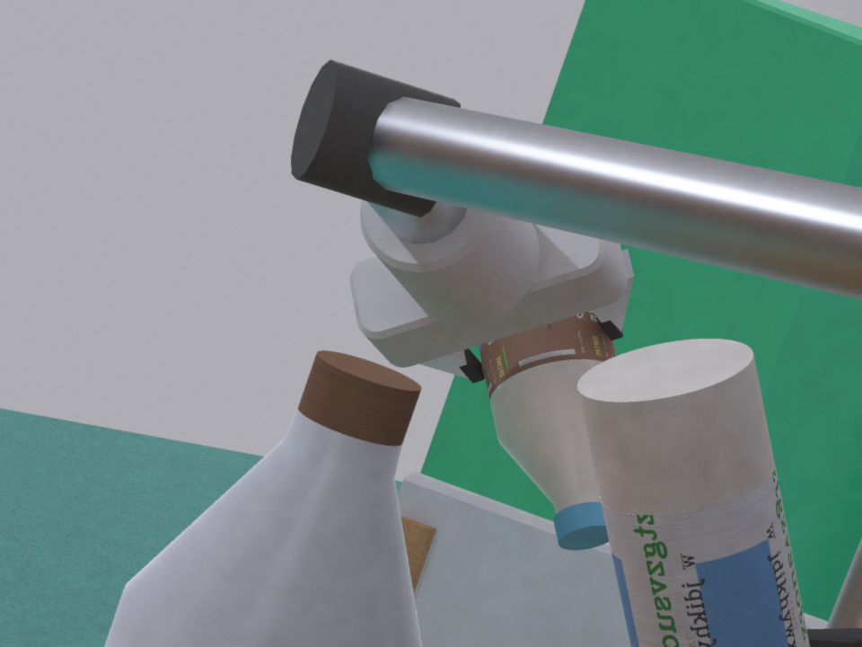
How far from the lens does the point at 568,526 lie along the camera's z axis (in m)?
1.580

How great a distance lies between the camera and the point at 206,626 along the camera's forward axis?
0.835 m

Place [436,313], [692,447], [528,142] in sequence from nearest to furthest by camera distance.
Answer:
[692,447], [528,142], [436,313]

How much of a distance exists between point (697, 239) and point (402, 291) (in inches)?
12.39

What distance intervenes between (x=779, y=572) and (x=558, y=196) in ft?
0.885

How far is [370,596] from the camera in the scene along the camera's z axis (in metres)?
0.845

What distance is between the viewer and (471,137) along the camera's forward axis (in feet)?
4.370

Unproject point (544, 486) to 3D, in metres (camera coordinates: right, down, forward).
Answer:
(0.057, 0.082, 1.597)

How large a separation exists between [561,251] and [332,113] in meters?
0.188

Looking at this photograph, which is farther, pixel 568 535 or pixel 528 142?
pixel 568 535

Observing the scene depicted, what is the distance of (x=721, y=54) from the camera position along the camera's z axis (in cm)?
261.6

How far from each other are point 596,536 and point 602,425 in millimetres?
542

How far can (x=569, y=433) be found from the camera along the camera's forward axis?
62.47 inches

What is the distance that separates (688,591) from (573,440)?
0.530 m

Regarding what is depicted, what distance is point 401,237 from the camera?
145.6 centimetres

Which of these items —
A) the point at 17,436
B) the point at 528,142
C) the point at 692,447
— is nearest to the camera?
the point at 692,447

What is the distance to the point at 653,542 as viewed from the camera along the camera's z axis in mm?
1057

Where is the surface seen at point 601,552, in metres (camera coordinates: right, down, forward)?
(0.120, 0.161, 2.249)

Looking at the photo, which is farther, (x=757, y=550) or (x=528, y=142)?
(x=528, y=142)

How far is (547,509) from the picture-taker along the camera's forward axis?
2.689 metres

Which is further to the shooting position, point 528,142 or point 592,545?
point 592,545

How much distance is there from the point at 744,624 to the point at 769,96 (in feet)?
5.034

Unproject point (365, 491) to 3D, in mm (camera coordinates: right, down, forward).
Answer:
(-17, 45, 850)
